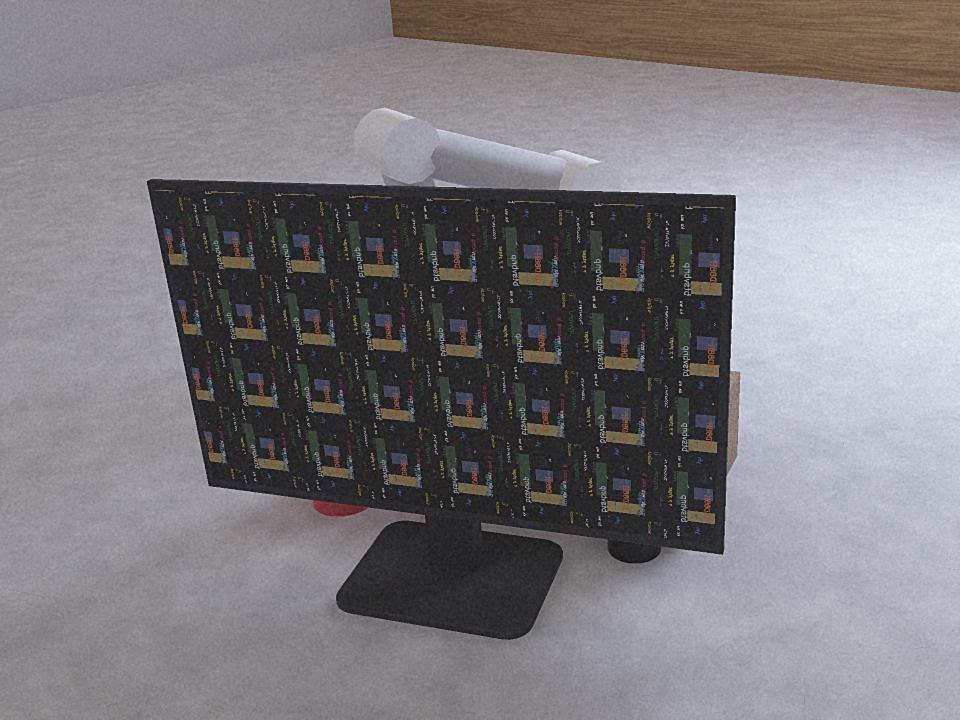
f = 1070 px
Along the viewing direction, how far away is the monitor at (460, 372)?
1.06 m
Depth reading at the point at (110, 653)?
1.10 m
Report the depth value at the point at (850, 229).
2.14 m
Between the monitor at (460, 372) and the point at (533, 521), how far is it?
0.18 m
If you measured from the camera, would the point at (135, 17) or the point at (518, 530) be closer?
the point at (518, 530)
